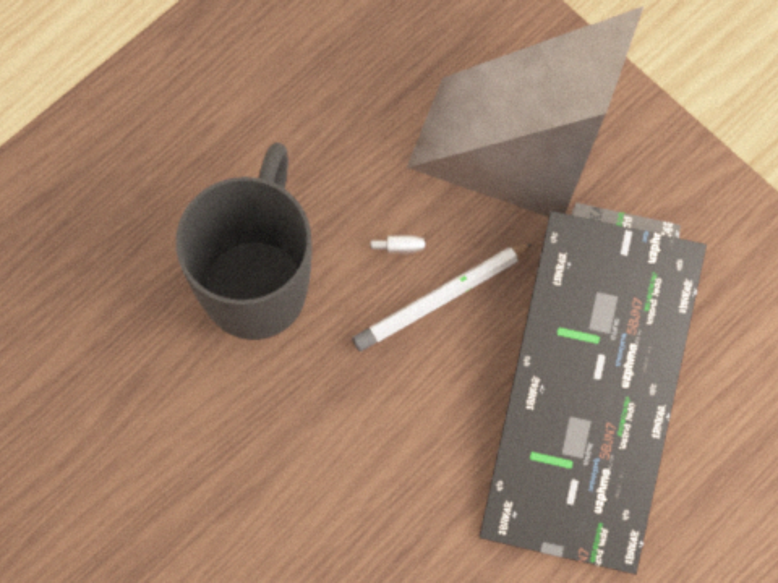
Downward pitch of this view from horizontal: 72 degrees
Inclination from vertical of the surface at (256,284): 90 degrees
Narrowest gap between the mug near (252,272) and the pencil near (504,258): 36 mm
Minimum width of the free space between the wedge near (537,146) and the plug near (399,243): 44 mm
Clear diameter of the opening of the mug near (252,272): 73 mm
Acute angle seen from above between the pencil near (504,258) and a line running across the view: 31 degrees
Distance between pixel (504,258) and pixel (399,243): 67 mm
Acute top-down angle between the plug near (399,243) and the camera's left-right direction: 2 degrees
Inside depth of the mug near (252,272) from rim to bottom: 90 mm
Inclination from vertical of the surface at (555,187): 0 degrees
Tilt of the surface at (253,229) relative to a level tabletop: 85 degrees
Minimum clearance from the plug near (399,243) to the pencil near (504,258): 26 mm
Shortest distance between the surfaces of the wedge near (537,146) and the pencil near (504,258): 23 mm
